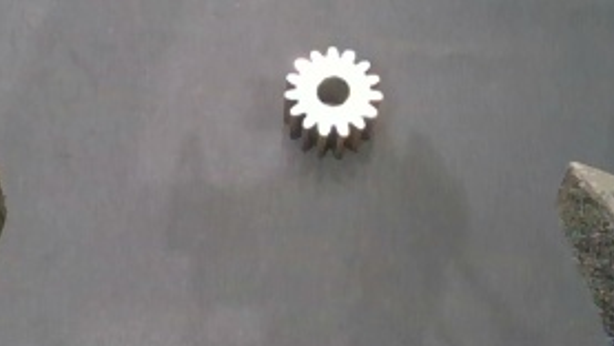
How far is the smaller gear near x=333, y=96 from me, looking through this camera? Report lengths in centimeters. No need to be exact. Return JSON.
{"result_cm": 32}
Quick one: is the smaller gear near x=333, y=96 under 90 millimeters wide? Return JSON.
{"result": true}
